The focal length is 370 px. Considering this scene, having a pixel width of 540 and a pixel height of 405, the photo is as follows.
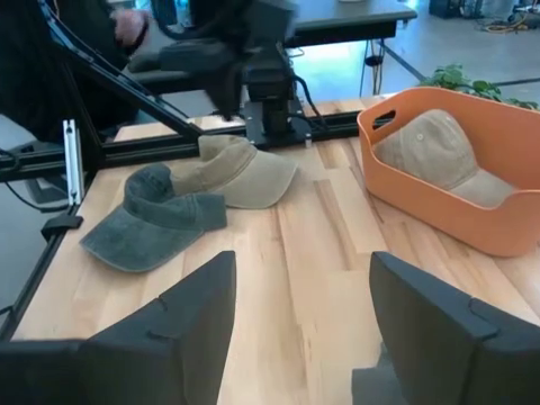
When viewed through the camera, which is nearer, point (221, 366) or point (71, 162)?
point (221, 366)

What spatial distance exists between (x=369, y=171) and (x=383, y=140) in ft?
0.161

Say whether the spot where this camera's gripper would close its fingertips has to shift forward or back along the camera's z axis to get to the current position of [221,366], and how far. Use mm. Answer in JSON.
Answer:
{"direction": "back", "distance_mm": 22}

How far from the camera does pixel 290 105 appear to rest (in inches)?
29.35

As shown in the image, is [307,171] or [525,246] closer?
[525,246]

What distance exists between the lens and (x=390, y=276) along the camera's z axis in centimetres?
9.0

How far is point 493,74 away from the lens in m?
2.868

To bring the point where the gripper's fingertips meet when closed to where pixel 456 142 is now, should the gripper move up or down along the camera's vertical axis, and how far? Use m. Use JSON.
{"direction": "up", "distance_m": 0.101}

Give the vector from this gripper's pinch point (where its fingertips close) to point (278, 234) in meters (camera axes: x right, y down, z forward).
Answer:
(0.001, 0.027, 0.415)

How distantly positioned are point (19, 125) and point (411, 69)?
308.9 centimetres

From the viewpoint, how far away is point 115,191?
0.652 metres

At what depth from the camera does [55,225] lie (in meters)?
0.574

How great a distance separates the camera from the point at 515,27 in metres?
3.712

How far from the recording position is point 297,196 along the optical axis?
59.0 cm

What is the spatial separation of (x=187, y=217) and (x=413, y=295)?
1.541 ft

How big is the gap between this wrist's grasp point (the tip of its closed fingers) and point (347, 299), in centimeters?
33.8

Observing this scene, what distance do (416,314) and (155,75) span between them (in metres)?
0.985

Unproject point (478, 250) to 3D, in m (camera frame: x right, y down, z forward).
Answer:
(0.268, 0.061, 0.462)

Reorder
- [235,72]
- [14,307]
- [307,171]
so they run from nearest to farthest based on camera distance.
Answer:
1. [235,72]
2. [14,307]
3. [307,171]

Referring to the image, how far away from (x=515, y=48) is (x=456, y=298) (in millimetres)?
4137

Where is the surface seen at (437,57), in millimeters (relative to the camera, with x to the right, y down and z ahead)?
(1523, -1316, 3300)

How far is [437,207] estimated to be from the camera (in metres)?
0.466

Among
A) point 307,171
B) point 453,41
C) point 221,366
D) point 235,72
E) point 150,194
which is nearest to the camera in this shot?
point 221,366

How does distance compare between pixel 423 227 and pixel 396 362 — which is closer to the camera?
pixel 396 362

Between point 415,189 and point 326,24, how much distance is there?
24.92 inches

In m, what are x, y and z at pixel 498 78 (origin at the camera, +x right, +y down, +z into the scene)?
(1.779, -0.965, 2.799)

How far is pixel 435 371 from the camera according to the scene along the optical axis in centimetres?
7.2
